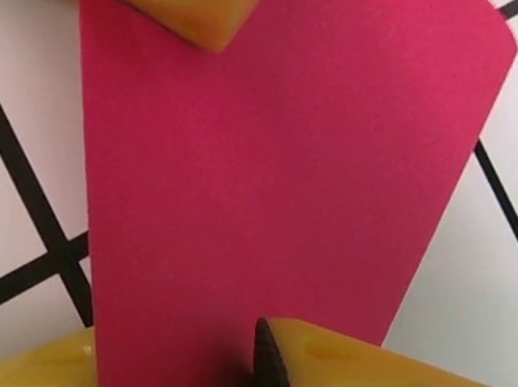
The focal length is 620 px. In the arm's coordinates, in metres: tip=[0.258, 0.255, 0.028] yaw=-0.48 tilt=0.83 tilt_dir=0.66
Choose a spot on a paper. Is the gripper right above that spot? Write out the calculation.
Paper: at (271, 175)
Going straight down, the gripper lands at: (199, 355)
Gap right in the picture ≈ 0.020 m
Gap up in the picture ≈ 0.031 m
Picture right, in the arm's axes = (cos(yaw), sin(yaw)) = (cos(-0.48), sin(-0.48)) = (0.887, -0.462)
Picture up, in the arm's axes = (-sin(yaw), cos(yaw)) = (0.462, 0.887)
Move = gap right × picture right + gap up × picture up = 0.020 × (0.887, -0.462) + 0.031 × (0.462, 0.887) = (0.032, 0.018) m
Goal = tip + move = (0.258, 0.255) + (0.032, 0.018) = (0.290, 0.273) m
Length of the move = √(0.032² + 0.018²) = 0.037 m
Lined up (within 0.02 m)? 0.037 ≥ 0.02, so no
